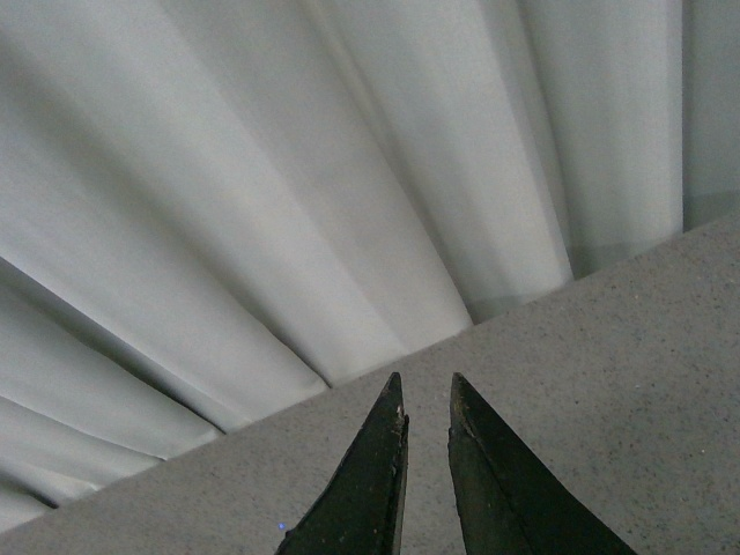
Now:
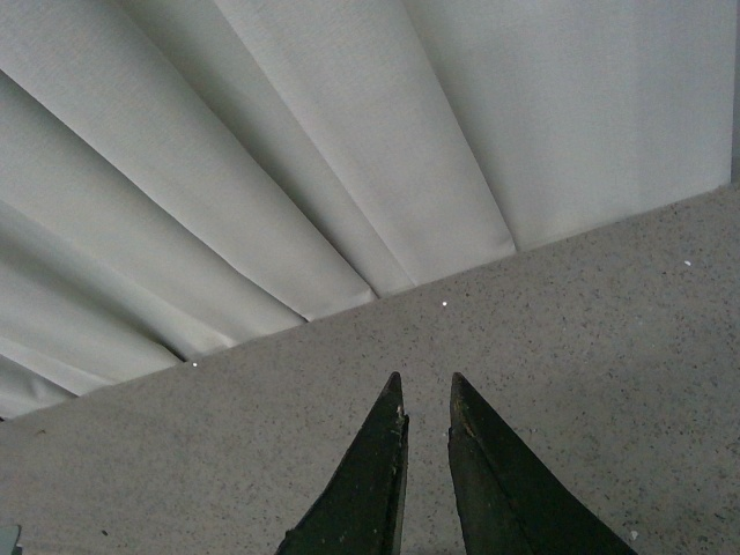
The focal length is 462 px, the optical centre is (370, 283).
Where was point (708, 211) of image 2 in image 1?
[449, 352]
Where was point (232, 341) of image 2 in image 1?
[96, 485]
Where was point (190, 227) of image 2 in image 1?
[25, 407]
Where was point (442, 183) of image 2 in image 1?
[236, 352]
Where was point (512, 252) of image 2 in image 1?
[321, 390]
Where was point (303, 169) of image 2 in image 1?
[127, 347]
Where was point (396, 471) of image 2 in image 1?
on the gripper
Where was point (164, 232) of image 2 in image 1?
[7, 409]
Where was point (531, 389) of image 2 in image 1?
hidden
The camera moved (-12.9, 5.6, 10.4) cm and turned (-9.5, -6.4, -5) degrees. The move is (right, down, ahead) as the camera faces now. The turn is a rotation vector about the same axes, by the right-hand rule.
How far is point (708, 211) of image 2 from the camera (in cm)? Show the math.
Same point in image 1: (449, 352)
Lens distortion: small
With the camera's turn undone = (449, 352) rotated by (9.5, 6.4, 5) degrees = (499, 285)
Parallax in x = 499 − 708 = -209 px
Pixels from centre = 499 − 370 = 129 px
Depth = (focal length × move right − pixels from centre × move ahead) / parallax = (462 × (-12.9) − 129 × 10.4) / (-209) = (-5959.8 − 1341.6) / (-209) = -7301.4 / (-209) = 34.9 cm
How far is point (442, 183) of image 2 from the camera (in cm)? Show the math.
Same point in image 1: (236, 352)
Lens distortion: small
With the camera's turn undone = (236, 352) rotated by (9.5, 6.4, 5) degrees = (289, 265)
Parallax in x = 289 − 442 = -153 px
Pixels from centre = 289 − 370 = -81 px
Depth = (focal length × move right − pixels from centre × move ahead) / parallax = (462 × (-12.9) − (-81) × 10.4) / (-153) = (-5959.8 − (-842.4)) / (-153) = -5117.4 / (-153) = 33.4 cm
